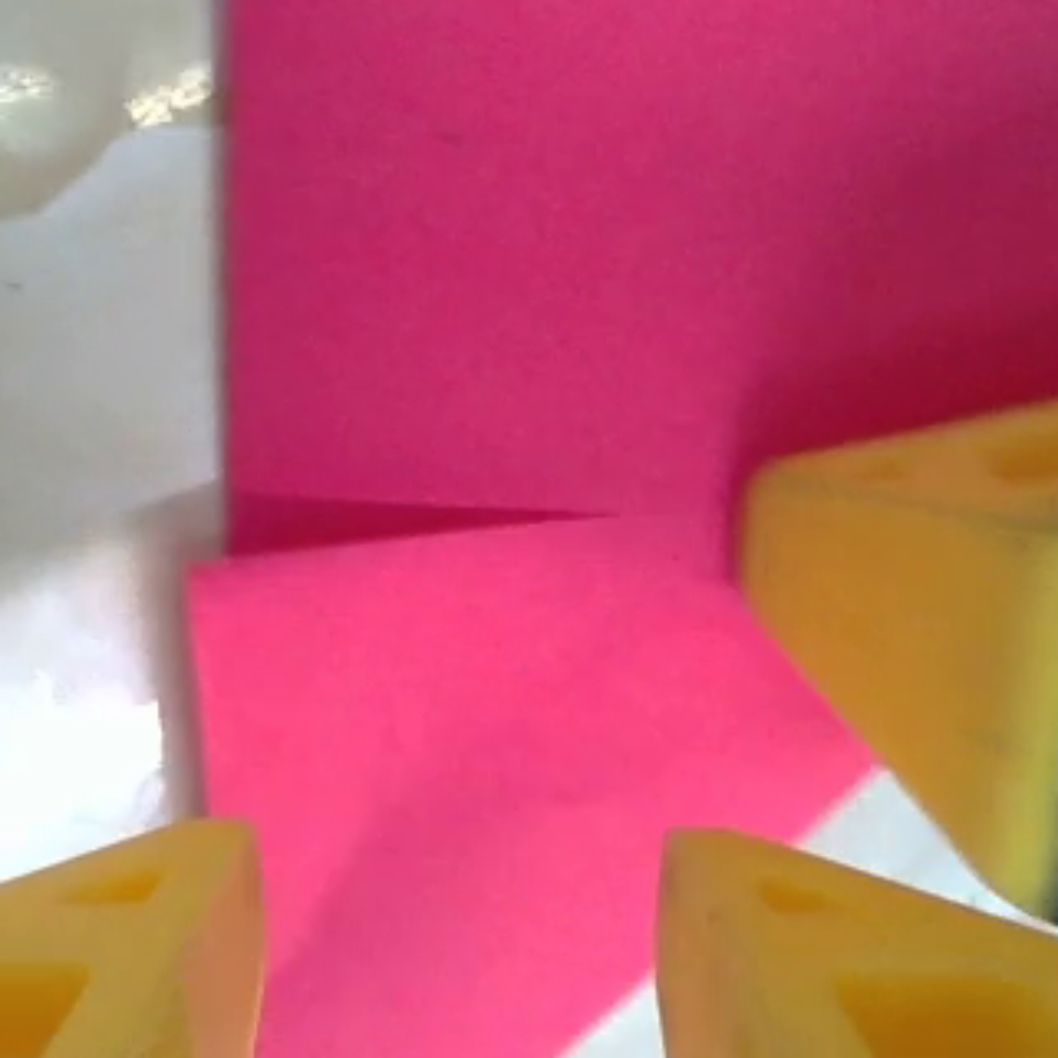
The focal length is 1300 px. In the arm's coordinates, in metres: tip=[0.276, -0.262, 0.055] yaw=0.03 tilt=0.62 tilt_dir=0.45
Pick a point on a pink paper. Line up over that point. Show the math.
Pink paper: at (463, 730)
Where the gripper would land: (240, 691)
Gap right in the picture ≈ 0.023 m
Gap up in the picture ≈ -0.008 m
Picture right, in the arm's axes = (cos(yaw), sin(yaw)) = (cos(0.03), sin(0.03)) = (1.000, 0.030)
Picture up, in the arm's axes = (-sin(yaw), cos(yaw)) = (-0.030, 1.000)
Move = gap right * picture right + gap up * picture up = 0.023 * (1.000, 0.030) + (-0.008) * (-0.030, 1.000) = (0.023, -0.007) m
New position = tip + move = (0.276, -0.262) + (0.023, -0.007) = (0.299, -0.269) m
Distance to move = sqrt(0.023^2 + (-0.007)^2) = 0.024 m
Lined up before the move (within 0.02 m)? 0.024 >= 0.02, so no
